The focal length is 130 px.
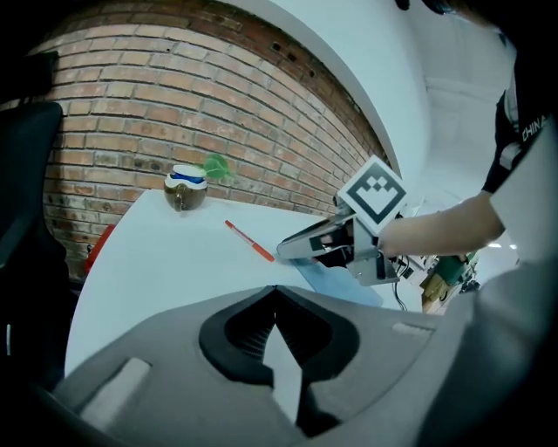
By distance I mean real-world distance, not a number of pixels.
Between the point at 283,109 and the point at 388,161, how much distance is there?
4.099 ft

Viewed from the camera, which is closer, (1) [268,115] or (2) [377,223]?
(2) [377,223]

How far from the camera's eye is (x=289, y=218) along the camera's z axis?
0.481 m

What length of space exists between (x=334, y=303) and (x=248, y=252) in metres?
0.183

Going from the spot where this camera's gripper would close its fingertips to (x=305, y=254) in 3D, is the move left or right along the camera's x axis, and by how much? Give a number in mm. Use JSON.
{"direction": "right", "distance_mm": 35}

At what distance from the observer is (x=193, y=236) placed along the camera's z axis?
209mm

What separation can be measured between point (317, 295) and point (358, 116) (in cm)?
101.3

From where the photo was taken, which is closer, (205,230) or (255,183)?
(205,230)

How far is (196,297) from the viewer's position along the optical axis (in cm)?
12.5

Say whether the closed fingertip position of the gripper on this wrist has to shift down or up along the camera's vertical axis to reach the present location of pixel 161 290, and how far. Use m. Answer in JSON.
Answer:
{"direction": "down", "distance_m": 0.024}

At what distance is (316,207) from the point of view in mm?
835

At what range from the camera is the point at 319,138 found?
1.922ft

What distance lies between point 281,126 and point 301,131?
0.349ft

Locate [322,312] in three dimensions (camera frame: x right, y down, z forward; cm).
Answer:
(2.6, 5.1, 6.2)

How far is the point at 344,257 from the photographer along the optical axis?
0.644ft

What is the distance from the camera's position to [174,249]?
0.167m

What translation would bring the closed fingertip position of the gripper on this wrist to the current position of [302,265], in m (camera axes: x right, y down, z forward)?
(0.046, 0.035, 0.140)

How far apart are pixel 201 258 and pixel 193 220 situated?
0.110 m

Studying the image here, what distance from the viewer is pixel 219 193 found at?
503mm

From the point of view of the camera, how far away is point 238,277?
17.6cm

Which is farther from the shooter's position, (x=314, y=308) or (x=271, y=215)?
(x=271, y=215)

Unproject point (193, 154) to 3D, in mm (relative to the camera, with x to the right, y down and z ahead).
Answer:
(-284, -229, 389)

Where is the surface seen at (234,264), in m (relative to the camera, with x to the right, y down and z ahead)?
(-0.063, 0.069, 0.195)

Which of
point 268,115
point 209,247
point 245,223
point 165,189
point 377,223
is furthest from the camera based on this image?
point 268,115

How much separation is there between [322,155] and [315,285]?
2.176 feet

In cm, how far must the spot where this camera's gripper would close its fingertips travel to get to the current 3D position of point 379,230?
11.2

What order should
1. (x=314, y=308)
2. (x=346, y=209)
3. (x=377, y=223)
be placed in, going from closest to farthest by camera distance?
(x=314, y=308) → (x=377, y=223) → (x=346, y=209)
